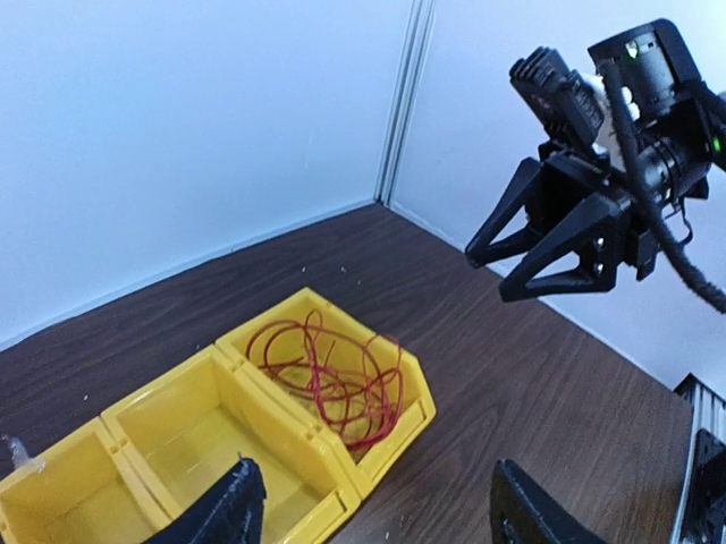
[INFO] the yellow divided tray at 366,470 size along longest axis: 18.0 cm
